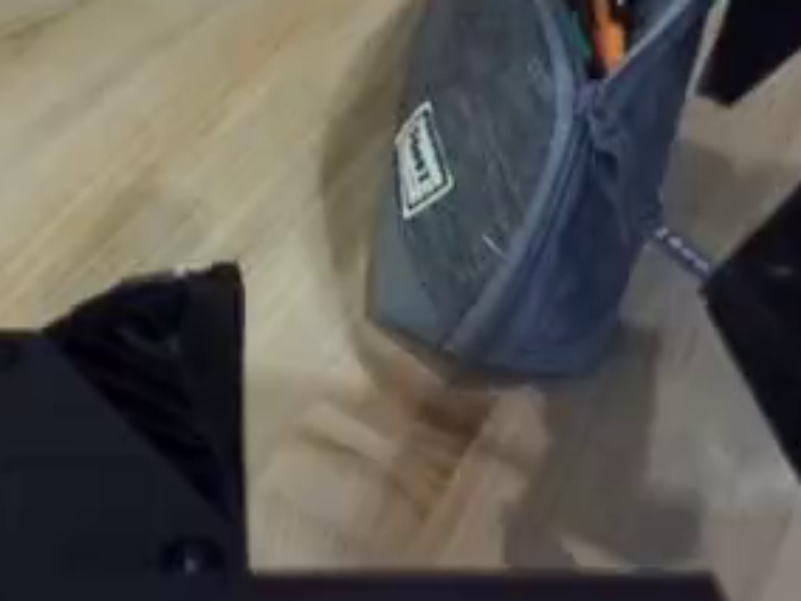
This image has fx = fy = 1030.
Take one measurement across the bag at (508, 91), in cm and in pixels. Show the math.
Real size ≈ 9.4 cm
Opposite edges: (408, 59), (670, 145)
Size in pixels = sqrt((670 - 408)^2 + (145 - 59)^2) = 276 px
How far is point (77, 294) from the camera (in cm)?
33.5
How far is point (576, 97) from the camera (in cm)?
28.7
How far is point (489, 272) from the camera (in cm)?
29.6
